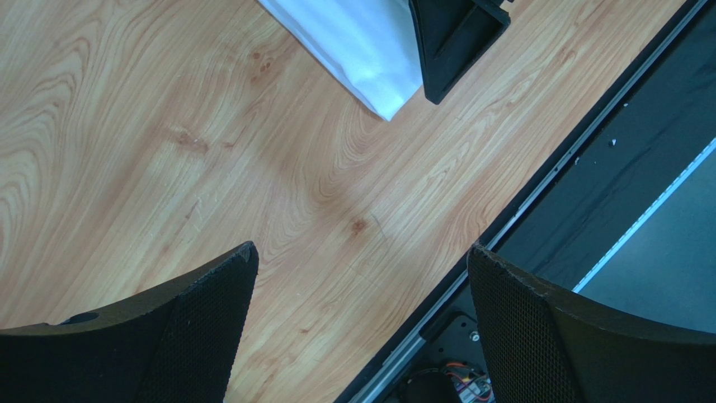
### what is distance of pixel <408, 70> to the camera
Round it. Reply in plain English.
Roughly 32 cm.

### From this vantage point, how far off is pixel <88, 173>? Round it. Reply in plain English.
Roughly 30 cm from the viewpoint.

### Give me the range from the camera to pixel <609, 355>. Round it. Reply in plain English.
6 cm from the camera.

### How much is the distance from pixel <66, 276> to pixel <133, 242>? Round it. Reply in plain English.
I get 7 cm.

